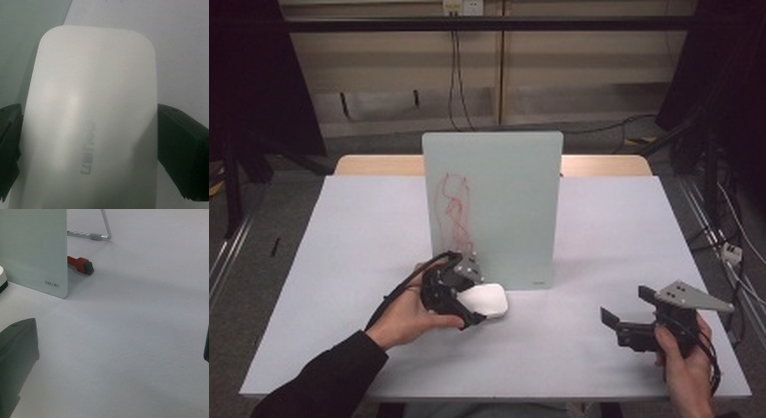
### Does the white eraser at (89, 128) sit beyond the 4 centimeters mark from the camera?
yes

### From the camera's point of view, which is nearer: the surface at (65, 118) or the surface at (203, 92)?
the surface at (65, 118)

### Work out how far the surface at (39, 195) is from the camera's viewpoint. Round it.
8 centimeters

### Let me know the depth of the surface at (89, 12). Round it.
14 centimeters

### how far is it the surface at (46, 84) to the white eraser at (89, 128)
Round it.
3 centimeters

